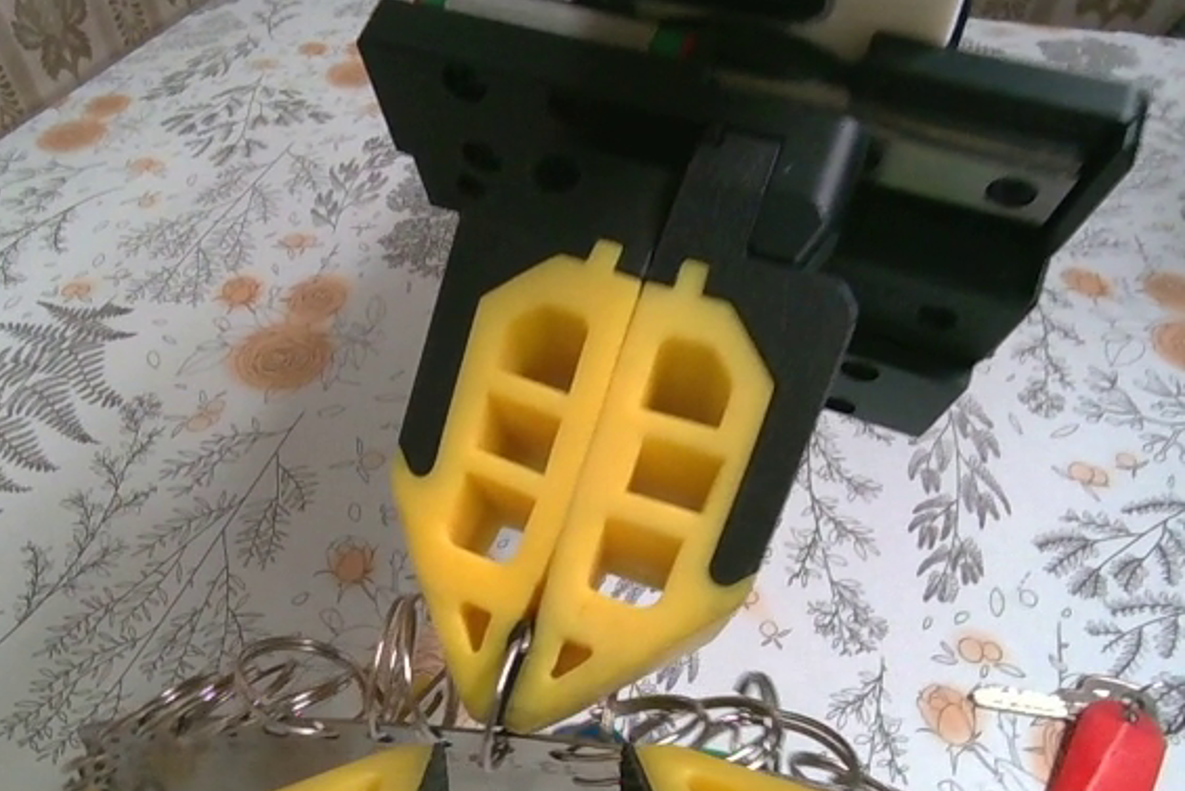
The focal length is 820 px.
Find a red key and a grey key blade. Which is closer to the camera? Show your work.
Red key: at (1104, 781), depth: about 22.7 cm
Grey key blade: at (990, 697), depth: about 25.0 cm
Depths: 22.7 < 25.0
Closer to the camera: red key
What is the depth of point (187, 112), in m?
0.513
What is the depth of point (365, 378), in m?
0.349
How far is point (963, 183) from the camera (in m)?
0.108
